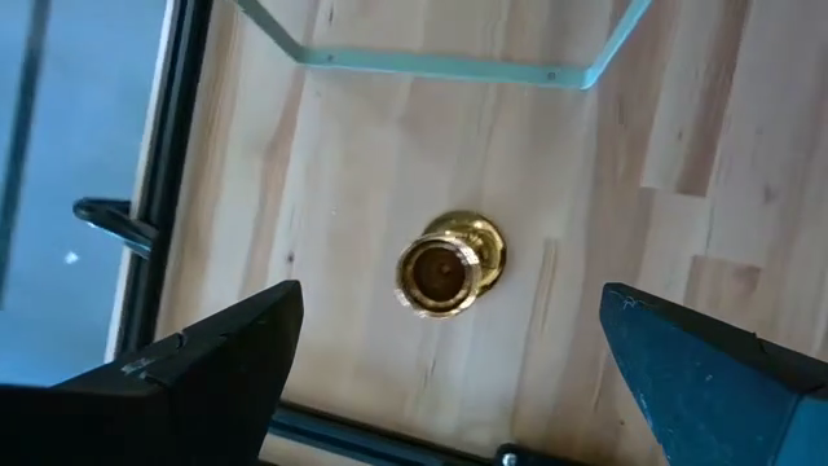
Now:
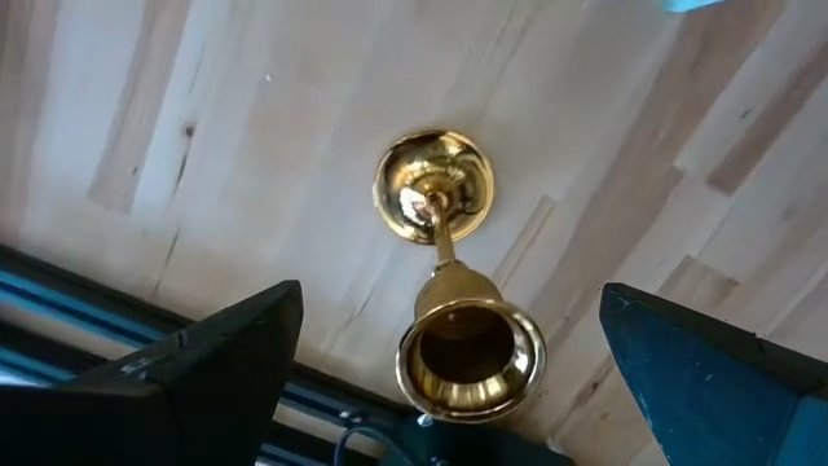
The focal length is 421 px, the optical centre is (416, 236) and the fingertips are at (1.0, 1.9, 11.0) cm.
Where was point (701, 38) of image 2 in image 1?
[617, 99]
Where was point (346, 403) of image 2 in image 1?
[432, 456]
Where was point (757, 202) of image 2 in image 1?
[734, 195]
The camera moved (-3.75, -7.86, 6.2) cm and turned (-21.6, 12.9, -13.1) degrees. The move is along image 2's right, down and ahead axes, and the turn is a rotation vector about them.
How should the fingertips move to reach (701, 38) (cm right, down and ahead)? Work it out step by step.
Match in image 1: (617, 99)
Lens distortion: small
Without the rotation = (617, 99) rotated by (21.6, -12.9, 13.1) degrees = (583, -37)
Parallax in x = 583 - 701 = -118 px
Pixels from centre = 583 - 416 = 167 px
Depth = (focal length * move right - pixels from centre * move ahead) / parallax = (421 * (-3.75) - 167 * 6.2) / (-118) = (-1578.75 - 1035.4) / (-118) = -2614.15 / (-118) = 22.2 cm
Right of the camera: about 15.3 cm
Down from the camera: about -10.6 cm
Offset = (right, down, depth) - fingertips = (15.3, -10.6, 22.2) - (1.0, 1.9, 11.0) = (14.3, -12.5, 11.2) cm
Between the fingers? no
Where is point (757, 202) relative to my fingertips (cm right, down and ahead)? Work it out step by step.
Match in image 1: (734, 195)
Lens distortion: small
Without the rotation = (734, 195) rotated by (21.6, -12.9, 13.1) degrees = (640, 102)
Parallax in x = 640 - 757 = -117 px
Pixels from centre = 640 - 416 = 224 px
Depth = (focal length * move right - pixels from centre * move ahead) / parallax = (421 * (-3.75) - 224 * 6.2) / (-117) = (-1578.75 - 1388.8) / (-117) = -2967.55 / (-117) = 25.4 cm
Right of the camera: about 20.9 cm
Down from the camera: about -2.1 cm
Offset = (right, down, depth) - fingertips = (20.9, -2.1, 25.4) - (1.0, 1.9, 11.0) = (19.9, -4.0, 14.4) cm
Between the fingers? no
